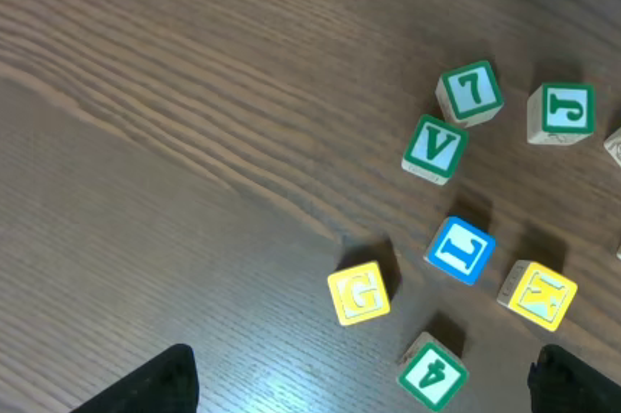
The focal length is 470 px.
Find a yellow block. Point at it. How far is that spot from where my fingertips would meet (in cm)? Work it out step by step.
Where the fingertips would meet: pixel (355, 373), depth ≈ 9.5 cm
Yellow block: pixel (354, 283), depth ≈ 27.0 cm
Forward = object depth − fingertip depth = 27.0 − 9.5 = 17.5 cm
Right of the fingertips ≈ -0.2 cm
Down from the fingertips ≈ 1.0 cm
Straight-line distance = √(forward² + right² + down²) = √(17.5² + (-0.2)² + 1.0²) = 17.5 cm
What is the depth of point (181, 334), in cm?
30.3
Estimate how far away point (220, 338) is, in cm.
30.2
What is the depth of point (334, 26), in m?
0.315
